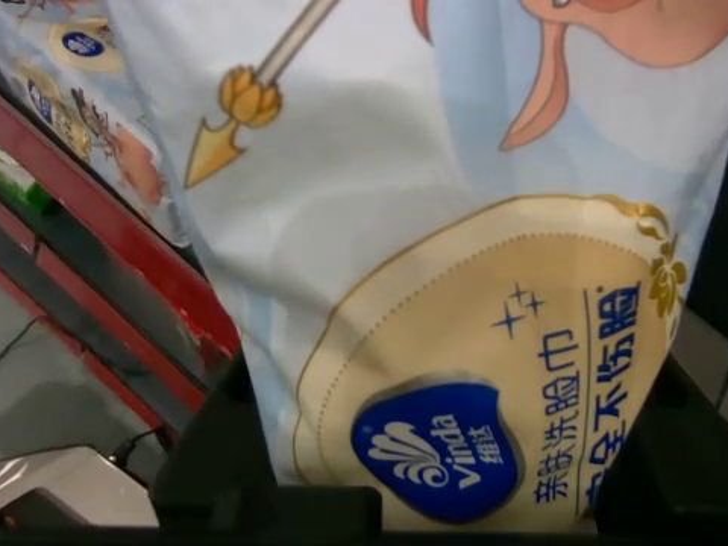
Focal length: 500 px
The spot at [23, 78]: less than 0.2 meters from camera? (Y/N) -> N
What's the depth to the spot at [203, 426]? -> 0.086 meters
is the spot at [59, 376] further away than 0.6 meters from cam
(Y/N) -> Y
How far does the spot at [8, 481] lie from the point of view of this shot? -> 0.914 meters
